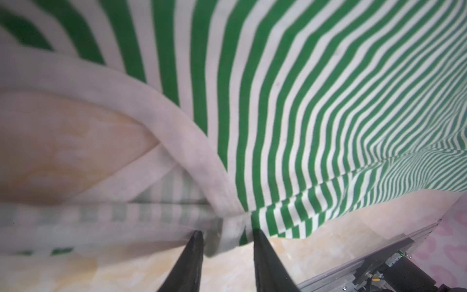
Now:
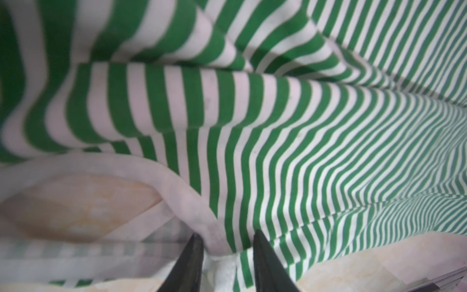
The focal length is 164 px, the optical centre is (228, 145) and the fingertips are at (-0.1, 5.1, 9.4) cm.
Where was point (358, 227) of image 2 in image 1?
[370, 183]
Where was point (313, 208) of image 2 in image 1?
[333, 164]
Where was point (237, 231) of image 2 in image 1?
[249, 187]
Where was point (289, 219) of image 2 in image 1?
[308, 176]
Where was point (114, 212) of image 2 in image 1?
[92, 157]
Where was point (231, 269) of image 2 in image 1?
[240, 230]
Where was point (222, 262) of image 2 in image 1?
[231, 222]
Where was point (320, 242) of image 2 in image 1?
[337, 200]
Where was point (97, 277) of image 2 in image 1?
[78, 246]
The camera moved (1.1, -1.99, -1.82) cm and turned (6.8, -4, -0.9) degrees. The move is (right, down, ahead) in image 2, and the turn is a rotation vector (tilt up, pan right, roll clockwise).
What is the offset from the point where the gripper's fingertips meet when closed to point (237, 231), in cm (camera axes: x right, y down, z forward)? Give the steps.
In image 1: (249, 187)
Lens distortion: small, but non-square pixels can throw off triangulation
Depth by eye: about 10.1 cm
Right of the camera: about 0.5 cm
Down from the camera: about 5.0 cm
Offset = (right, down, depth) - fingertips = (0.5, 5.0, 10.1) - (-0.1, 5.1, 9.4) = (0.6, -0.1, 0.7) cm
Would the fingertips close on that exact spot? maybe
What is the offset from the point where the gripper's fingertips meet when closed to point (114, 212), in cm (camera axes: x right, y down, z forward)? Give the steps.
In image 1: (92, 157)
Lens distortion: small, but non-square pixels can throw off triangulation
Depth by eye: about 7.8 cm
Right of the camera: about -5.4 cm
Down from the camera: about 3.0 cm
Offset = (right, down, depth) - fingertips = (-5.4, 3.0, 7.8) - (-0.1, 5.1, 9.4) = (-5.3, -2.1, -1.6) cm
Would the fingertips close on that exact spot? no
